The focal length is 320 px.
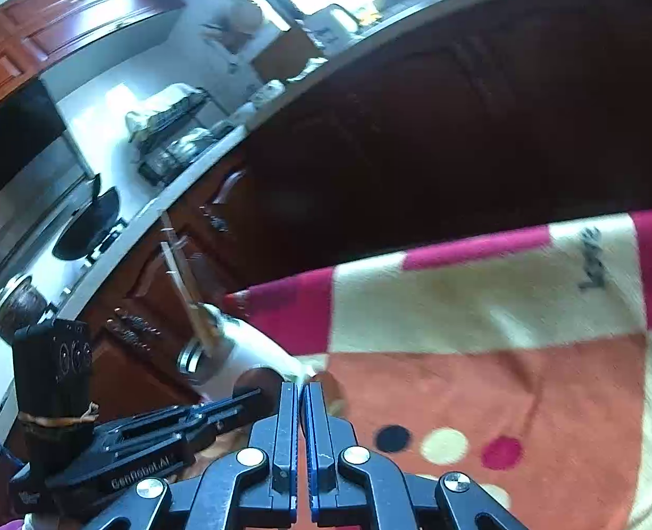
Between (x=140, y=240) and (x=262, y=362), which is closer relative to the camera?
(x=262, y=362)

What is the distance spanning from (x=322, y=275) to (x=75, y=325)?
11.61 inches

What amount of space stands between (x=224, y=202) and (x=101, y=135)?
0.85m

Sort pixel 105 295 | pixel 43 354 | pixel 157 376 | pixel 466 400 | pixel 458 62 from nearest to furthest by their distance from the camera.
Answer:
pixel 43 354 < pixel 466 400 < pixel 458 62 < pixel 105 295 < pixel 157 376

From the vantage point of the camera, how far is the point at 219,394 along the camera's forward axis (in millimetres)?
290

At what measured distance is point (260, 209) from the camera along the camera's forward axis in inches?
44.17

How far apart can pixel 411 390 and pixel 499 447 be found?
104 millimetres

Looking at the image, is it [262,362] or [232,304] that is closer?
[262,362]

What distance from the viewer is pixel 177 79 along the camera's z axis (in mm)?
1492

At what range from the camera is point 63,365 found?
13.3 centimetres

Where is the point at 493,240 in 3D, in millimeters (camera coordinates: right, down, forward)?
(155, -27, 271)

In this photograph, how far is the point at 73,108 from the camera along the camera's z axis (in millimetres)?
1067

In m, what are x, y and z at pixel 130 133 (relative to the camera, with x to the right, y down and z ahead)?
(-0.865, -0.643, 1.194)

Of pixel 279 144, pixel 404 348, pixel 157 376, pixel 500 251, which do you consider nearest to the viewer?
pixel 500 251

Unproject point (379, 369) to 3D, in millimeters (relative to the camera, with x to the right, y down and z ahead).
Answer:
(57, 105, 313)

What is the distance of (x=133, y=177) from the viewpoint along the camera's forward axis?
128.0cm

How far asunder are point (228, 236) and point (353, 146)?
0.50 meters

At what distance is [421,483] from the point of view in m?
0.07

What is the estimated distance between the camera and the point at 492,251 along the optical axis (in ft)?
0.88

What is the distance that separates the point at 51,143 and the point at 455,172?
1.50 meters

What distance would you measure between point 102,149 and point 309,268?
3.667 feet

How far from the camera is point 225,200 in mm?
1021

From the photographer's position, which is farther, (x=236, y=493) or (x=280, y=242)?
(x=280, y=242)
